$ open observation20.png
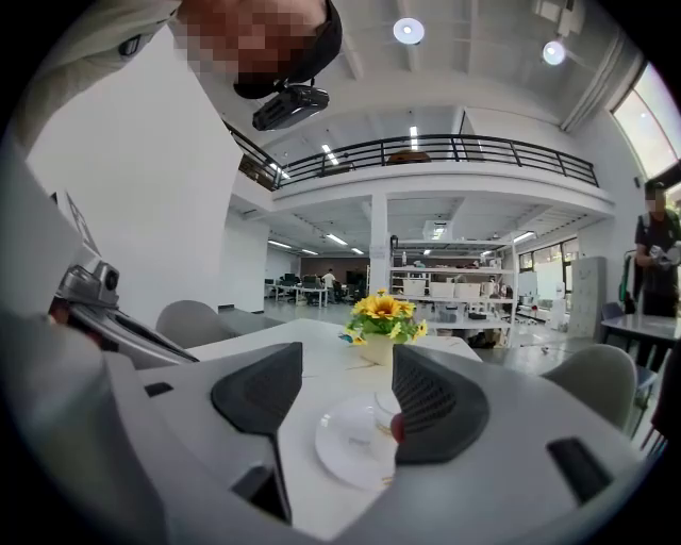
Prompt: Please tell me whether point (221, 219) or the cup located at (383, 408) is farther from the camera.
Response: Point (221, 219), I'd say.

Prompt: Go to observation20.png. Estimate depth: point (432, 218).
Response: It's about 3.5 metres away.

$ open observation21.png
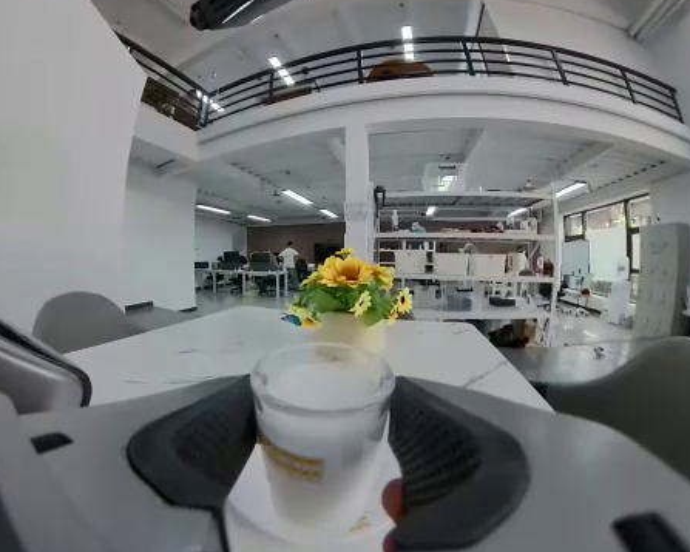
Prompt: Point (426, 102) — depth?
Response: Looks like 2.0 metres.

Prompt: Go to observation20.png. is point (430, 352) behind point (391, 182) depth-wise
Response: no

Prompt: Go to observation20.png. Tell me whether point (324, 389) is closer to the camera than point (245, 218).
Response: yes

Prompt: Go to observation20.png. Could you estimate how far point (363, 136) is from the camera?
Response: 3.8 metres from the camera.

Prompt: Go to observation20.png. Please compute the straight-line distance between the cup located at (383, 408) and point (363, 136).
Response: roughly 5.4 metres

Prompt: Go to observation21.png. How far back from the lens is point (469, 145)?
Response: The depth is 2.8 metres.

